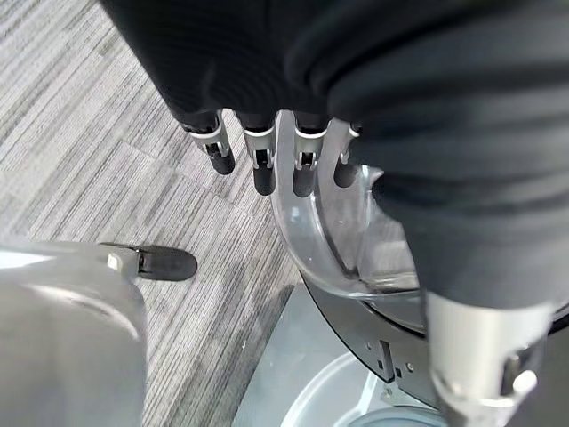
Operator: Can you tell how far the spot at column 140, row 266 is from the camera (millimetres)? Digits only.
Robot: 497
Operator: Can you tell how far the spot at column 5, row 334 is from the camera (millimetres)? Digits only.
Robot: 138
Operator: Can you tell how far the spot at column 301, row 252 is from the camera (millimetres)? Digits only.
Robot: 305
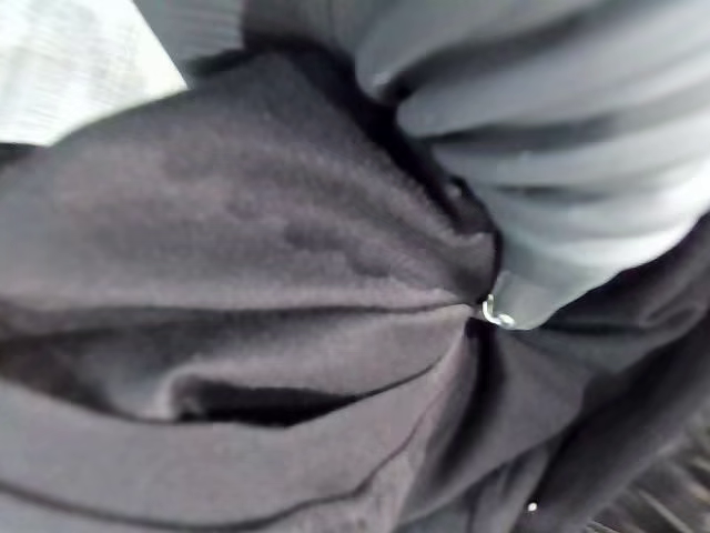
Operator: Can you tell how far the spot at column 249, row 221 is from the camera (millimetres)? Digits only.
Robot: 46
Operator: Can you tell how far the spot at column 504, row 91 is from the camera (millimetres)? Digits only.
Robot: 35
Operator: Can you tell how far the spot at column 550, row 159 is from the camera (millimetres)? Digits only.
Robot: 39
